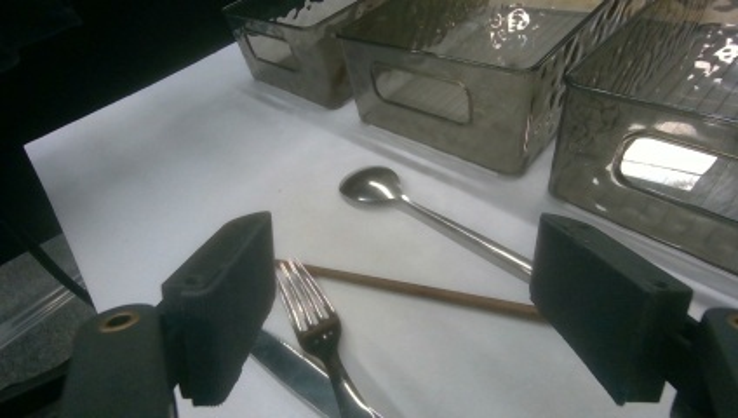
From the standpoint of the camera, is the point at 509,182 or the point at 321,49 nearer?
the point at 509,182

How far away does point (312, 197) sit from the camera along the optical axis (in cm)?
27.6

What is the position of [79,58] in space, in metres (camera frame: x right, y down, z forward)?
(-0.738, -0.385, 0.958)

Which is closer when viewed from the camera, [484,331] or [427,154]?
[484,331]

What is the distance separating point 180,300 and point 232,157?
0.29 m

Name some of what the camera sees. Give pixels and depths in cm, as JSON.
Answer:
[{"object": "knife", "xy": [291, 370], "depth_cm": 18.6}, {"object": "fork", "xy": [312, 321], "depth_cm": 20.3}, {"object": "spoon", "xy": [383, 187], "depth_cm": 26.7}]

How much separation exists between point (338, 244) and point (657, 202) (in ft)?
0.56

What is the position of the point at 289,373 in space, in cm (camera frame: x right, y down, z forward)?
(-3.8, 8.0, 18.4)

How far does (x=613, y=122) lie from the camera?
0.17 metres

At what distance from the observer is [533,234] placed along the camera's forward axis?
8.53 inches

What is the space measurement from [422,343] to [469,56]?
0.954ft

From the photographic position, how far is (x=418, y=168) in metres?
0.28

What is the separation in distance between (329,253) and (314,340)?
2.29 inches

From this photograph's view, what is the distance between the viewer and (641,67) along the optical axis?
256mm

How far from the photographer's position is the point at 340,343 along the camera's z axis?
19.3 centimetres

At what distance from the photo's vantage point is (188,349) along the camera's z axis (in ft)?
0.22

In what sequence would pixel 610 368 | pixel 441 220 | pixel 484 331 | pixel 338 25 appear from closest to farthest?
pixel 610 368 → pixel 484 331 → pixel 441 220 → pixel 338 25

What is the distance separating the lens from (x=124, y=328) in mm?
60
